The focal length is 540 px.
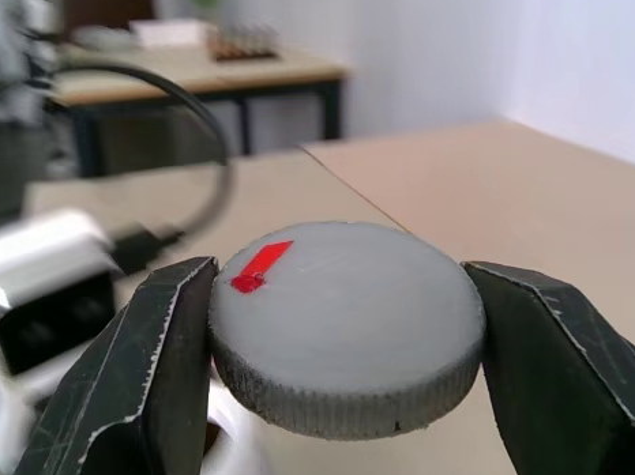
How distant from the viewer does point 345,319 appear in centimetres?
8.9

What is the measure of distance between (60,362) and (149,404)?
14.7 centimetres

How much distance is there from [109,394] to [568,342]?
2.20 inches

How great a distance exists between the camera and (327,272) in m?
0.100

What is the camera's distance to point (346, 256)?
0.345ft

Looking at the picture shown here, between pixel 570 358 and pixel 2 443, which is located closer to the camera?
pixel 570 358

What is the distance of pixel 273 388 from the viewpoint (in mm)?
79

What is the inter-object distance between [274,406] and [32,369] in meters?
0.133

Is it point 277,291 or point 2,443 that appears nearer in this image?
point 277,291

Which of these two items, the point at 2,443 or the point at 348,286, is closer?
the point at 348,286

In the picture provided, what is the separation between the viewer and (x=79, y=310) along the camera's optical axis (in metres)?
0.176

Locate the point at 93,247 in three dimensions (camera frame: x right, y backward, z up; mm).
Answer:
(-71, -169, -3)

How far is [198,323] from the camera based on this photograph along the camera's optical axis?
0.283 feet

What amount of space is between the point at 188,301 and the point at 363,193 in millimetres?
602

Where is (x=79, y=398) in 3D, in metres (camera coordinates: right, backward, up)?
(-0.027, -0.061, -0.018)

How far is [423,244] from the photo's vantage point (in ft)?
0.358

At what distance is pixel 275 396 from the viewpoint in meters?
0.079

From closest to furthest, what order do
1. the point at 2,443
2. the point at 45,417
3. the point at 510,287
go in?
1. the point at 45,417
2. the point at 510,287
3. the point at 2,443

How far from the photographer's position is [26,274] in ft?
0.515

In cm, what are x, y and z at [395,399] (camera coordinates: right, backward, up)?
(1.1, -7.7, -2.3)

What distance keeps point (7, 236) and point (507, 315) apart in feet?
0.480

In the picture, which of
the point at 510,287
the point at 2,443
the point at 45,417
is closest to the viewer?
the point at 45,417
